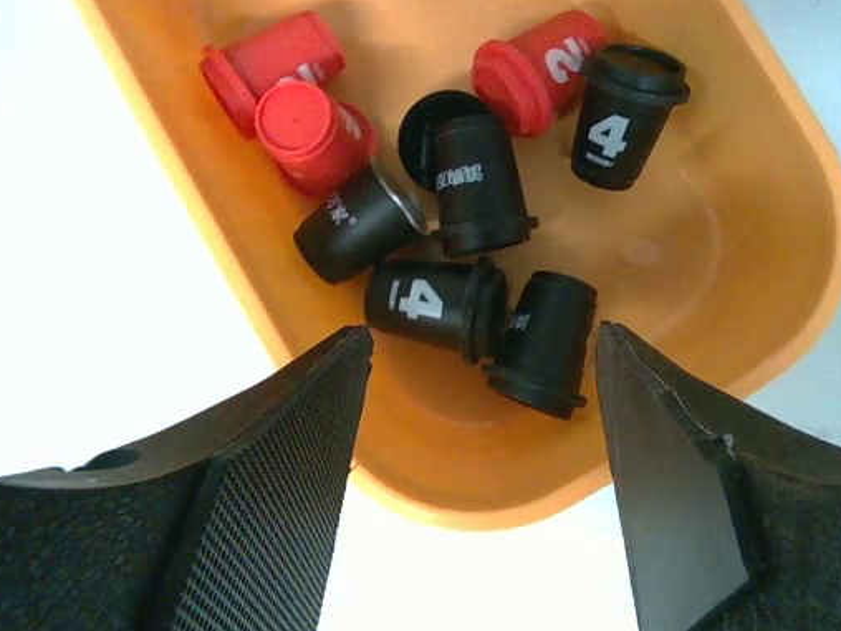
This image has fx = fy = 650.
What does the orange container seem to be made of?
Smooth plastic
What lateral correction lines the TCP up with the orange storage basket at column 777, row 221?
Right by 98 mm.
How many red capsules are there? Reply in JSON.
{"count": 3}
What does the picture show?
A gripper is held over an orange container holding small red and black cup-shaped capsules, some marked with white numbers.
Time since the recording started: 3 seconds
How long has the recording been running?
3 seconds
